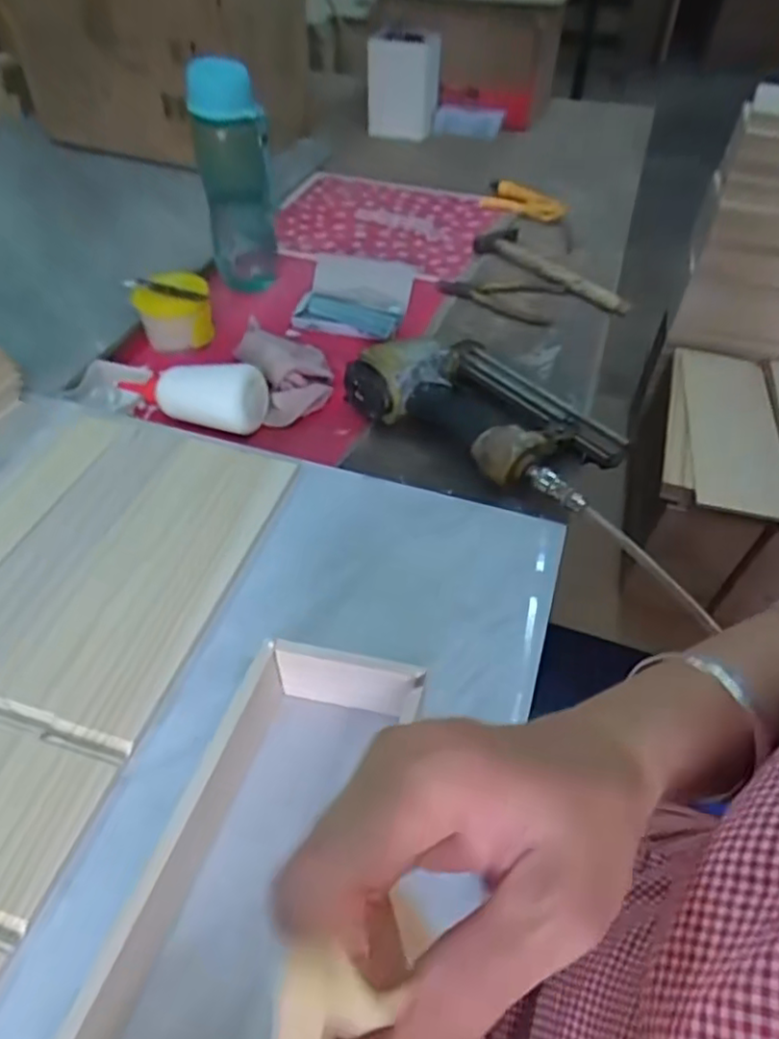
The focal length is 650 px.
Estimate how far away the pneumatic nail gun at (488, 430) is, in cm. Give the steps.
Edges: (371, 346), (613, 468)
True size: about 25.6 cm
Size in pixels = sqrt((613 - 371)^2 + (468 - 346)^2) = 271 px
Distance from the camera = focal length * true size / size in pixels = 650 * 25.6 / 271 = 61.4 cm
